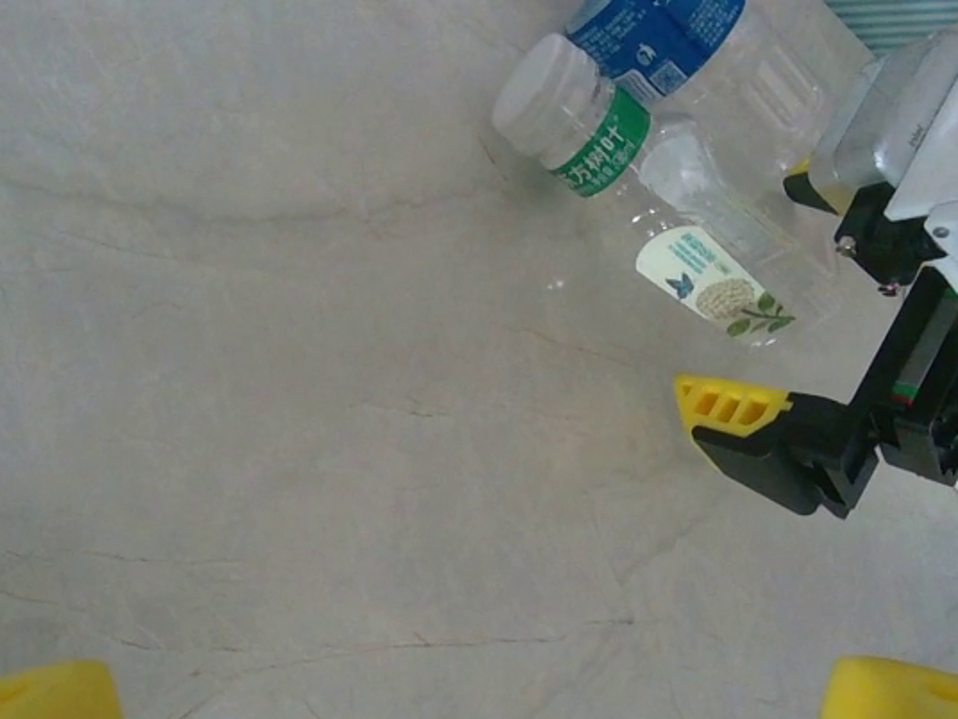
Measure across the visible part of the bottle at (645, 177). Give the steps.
Physical span: about 16.0 cm
Edges: (527, 55), (790, 326)
Apparent span = sqrt((790 - 527)^2 + (326 - 55)^2) = 378 px
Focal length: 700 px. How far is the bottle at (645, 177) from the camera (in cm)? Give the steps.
Distance = focal length * physical span / apparent span = 700 * 16.0 / 378 = 29.6 cm
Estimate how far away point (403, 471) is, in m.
0.245
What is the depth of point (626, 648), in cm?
28.7
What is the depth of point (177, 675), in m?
0.197
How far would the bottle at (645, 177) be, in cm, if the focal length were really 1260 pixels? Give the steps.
Distance = focal length * physical span / apparent span = 1260 * 16.0 / 378 = 53.3 cm
